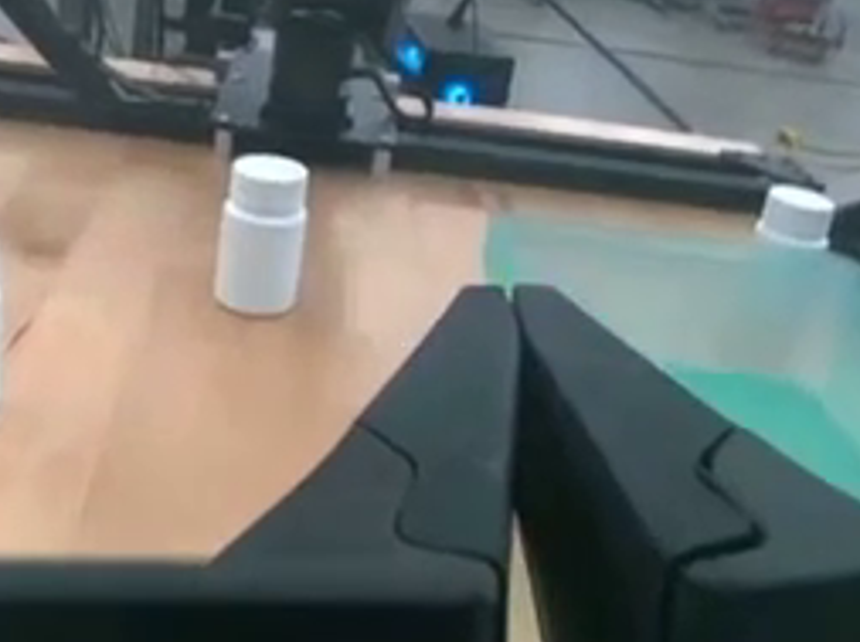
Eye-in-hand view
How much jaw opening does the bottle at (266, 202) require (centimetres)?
3.7
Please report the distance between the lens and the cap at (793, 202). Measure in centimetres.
57.0
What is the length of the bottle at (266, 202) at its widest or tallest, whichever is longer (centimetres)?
7.4
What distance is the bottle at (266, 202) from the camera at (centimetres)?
50.3
